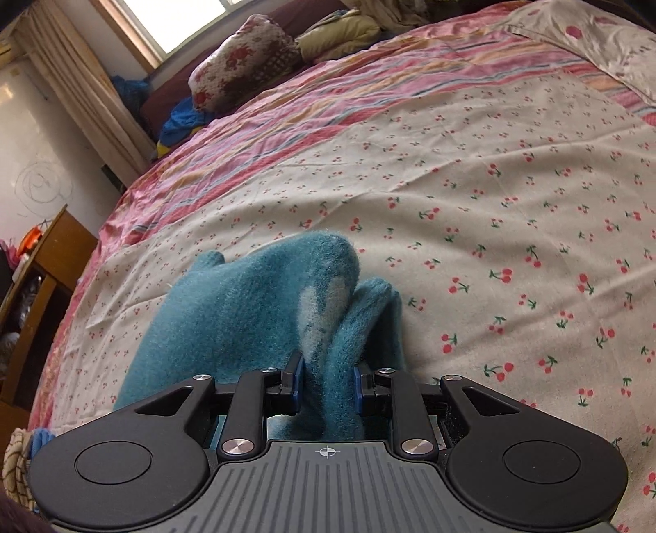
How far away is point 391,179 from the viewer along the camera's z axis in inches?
12.58

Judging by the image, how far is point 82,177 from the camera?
165.4cm

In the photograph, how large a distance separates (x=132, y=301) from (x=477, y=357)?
0.503 metres

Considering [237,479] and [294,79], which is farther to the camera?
[294,79]

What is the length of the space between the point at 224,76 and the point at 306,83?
31.81 inches

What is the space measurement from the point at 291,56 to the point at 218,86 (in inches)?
15.39

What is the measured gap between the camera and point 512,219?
212 millimetres

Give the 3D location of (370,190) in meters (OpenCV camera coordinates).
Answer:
(0.044, -0.098, 0.314)

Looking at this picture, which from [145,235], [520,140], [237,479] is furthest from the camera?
[145,235]

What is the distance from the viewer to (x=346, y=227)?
1.008ft

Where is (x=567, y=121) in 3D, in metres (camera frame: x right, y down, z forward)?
(0.299, -0.203, 0.255)

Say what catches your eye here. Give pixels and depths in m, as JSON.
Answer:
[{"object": "cherry-print bedsheet", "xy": [513, 213], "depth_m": 0.222}]

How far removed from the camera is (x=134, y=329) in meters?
0.395

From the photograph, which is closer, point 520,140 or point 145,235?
point 520,140

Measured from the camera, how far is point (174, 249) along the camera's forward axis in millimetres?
469

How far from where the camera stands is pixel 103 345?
0.424m

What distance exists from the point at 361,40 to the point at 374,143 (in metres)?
1.137

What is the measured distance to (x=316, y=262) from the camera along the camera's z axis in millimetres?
148
